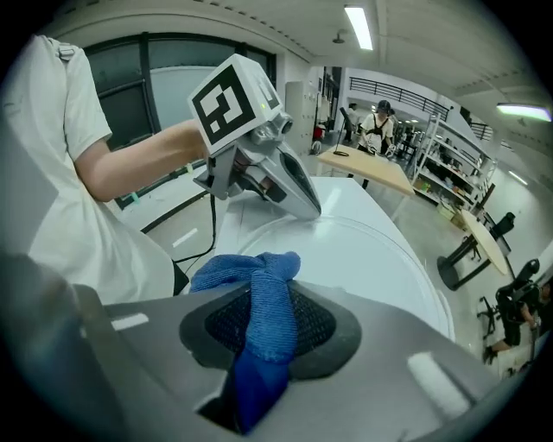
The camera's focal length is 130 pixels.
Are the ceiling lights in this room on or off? The ceiling lights are on.
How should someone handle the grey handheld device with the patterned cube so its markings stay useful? Hold it by its body and keep hands off the black-and-white pattern so cameras can see it.
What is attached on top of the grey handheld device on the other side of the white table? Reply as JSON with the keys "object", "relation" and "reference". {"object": "white cube with a black-and-white pattern", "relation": "on top of", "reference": "grey handheld device"}
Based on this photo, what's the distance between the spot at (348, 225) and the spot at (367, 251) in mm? 47
